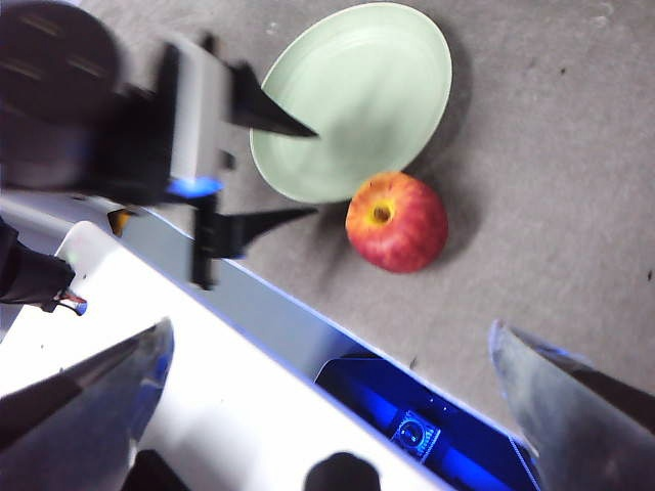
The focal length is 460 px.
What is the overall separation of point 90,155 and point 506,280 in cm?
26.8

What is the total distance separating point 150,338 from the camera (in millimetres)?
114

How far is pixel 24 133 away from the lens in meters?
0.192

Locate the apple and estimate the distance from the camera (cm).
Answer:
(398,220), 31.0 cm

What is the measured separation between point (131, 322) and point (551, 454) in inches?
17.95

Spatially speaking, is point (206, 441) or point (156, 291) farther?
point (156, 291)

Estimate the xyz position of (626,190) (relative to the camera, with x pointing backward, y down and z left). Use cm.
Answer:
(-31.0, -3.6, -19.4)

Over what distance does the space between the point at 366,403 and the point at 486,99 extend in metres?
0.785

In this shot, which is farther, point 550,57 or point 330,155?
point 330,155

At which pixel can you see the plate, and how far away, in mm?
(353, 97), 442 mm

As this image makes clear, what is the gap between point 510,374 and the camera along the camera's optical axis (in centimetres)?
12.0

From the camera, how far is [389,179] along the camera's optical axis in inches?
12.69

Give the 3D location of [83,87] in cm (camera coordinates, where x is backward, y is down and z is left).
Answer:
(-19.9, -6.7, 10.8)

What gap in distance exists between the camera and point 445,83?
0.377 m

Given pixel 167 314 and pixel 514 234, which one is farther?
pixel 167 314

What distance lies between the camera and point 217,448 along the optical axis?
1.264 feet

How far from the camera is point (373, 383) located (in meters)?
1.022

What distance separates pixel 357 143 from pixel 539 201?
16.7cm

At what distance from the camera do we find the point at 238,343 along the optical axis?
411 millimetres
